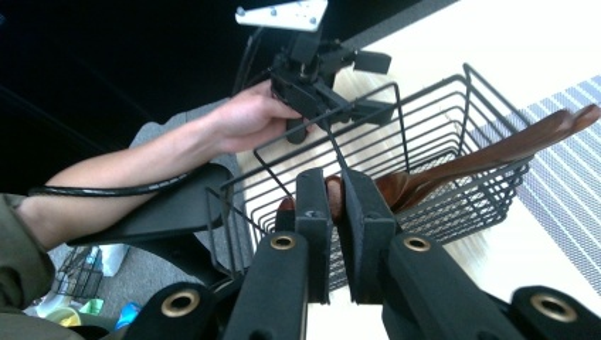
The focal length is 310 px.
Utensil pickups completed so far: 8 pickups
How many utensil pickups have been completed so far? 8 pickups
Is the surface at (245, 126) nearer the camera than the surface at (431, 176) is? No.
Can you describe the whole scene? A black gripper reaches over a black wire basket that has brown wooden utensils in it. On the left, a person's bare forearm extends in and the hand grips a black device with a white plate on top. The basket rests on a pale surface beside a striped grey and white mat.
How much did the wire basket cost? Can't tell from the photo.
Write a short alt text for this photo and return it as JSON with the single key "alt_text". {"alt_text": "Black gripper jaws over a wire basket holding brown wooden utensils, with a person's hand holding a black device nearby"}
How far is the wooden spoon near (496, 149) from where the picture was taken, in metres? Digits only. 0.178
Let me know whether the surface at (528, 78) is farther from the camera than 0.51 meters. No.
How much distance lies between the surface at (598, 160) and the wooden spoon near (496, 149), point to point, in metres? Digits only. 0.181
